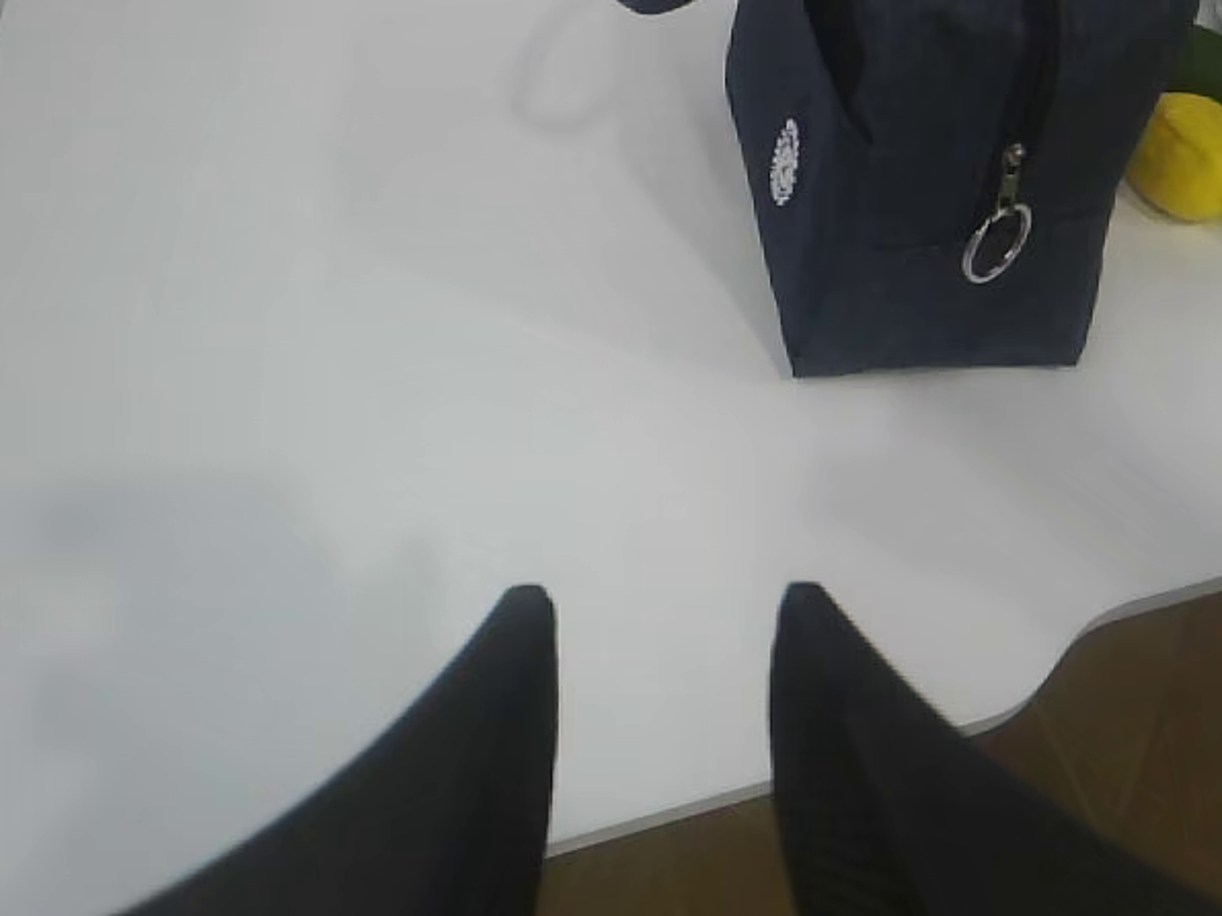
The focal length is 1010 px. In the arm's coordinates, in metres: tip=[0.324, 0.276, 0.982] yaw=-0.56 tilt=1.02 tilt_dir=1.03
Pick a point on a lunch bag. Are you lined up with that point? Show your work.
Lunch bag: pixel (929, 136)
Spot straight below the gripper: below the image
Offset right in the image ≈ 0.083 m
Offset up in the image ≈ 0.212 m
Image right, in the arm's axes = (cos(yaw), sin(yaw)) = (cos(-0.56), sin(-0.56)) = (0.847, -0.531)
Image up, in the arm's axes = (-sin(yaw), cos(yaw)) = (0.531, 0.847)
Move = offset right * image right + offset up * image up = 0.083 * (0.847, -0.531) + 0.212 * (0.531, 0.847) = (0.183, 0.135) m
Target = tip + move = (0.324, 0.276) + (0.183, 0.135) = (0.507, 0.411) m
Length of the move = sqrt(0.183^2 + 0.135^2) = 0.227 m
Lined up (within 0.02 m)? 0.227 >= 0.02, so no
